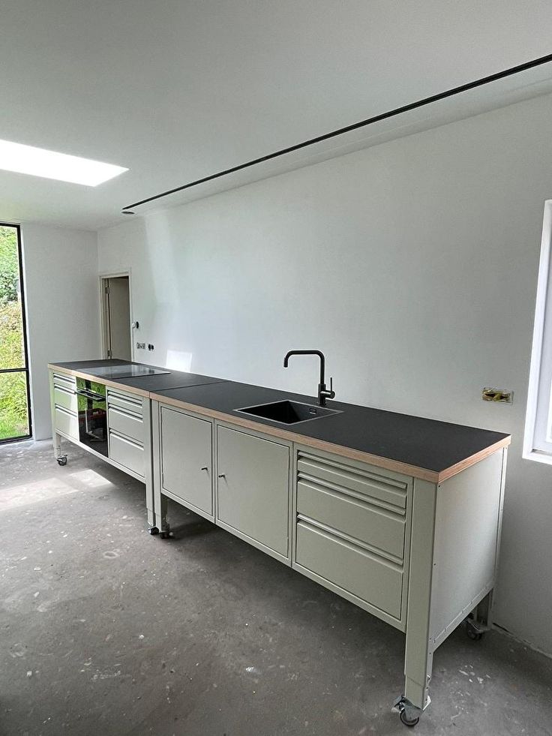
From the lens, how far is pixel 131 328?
4.89 metres

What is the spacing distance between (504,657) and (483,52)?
2.49 meters

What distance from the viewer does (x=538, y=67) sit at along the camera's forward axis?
1.70m

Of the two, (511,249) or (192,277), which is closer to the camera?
(511,249)

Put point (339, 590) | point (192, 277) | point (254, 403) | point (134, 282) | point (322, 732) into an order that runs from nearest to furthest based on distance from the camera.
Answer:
point (322, 732)
point (339, 590)
point (254, 403)
point (192, 277)
point (134, 282)

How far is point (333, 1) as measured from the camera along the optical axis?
1.36 meters

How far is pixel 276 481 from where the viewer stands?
2.18m

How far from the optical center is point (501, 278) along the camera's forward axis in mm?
2080

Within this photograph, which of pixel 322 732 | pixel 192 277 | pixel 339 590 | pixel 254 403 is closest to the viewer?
pixel 322 732

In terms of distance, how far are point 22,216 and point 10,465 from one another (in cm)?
253

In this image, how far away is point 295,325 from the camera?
311 centimetres

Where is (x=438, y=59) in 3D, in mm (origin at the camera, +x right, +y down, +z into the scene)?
(611, -1160, 1662)

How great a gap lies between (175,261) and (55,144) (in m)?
1.66

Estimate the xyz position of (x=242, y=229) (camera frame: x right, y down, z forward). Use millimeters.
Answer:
(-261, -1086, 3457)

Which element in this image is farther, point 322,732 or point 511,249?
point 511,249

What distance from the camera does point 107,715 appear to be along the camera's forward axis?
1.67 metres

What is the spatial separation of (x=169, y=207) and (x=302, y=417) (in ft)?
8.39

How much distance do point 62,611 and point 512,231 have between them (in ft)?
9.44

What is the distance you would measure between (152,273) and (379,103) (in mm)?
3043

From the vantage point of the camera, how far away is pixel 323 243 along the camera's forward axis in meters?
2.87

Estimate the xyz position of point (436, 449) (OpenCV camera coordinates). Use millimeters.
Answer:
(665, 335, 1826)

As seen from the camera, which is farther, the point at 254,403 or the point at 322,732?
the point at 254,403

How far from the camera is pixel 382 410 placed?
8.52 ft
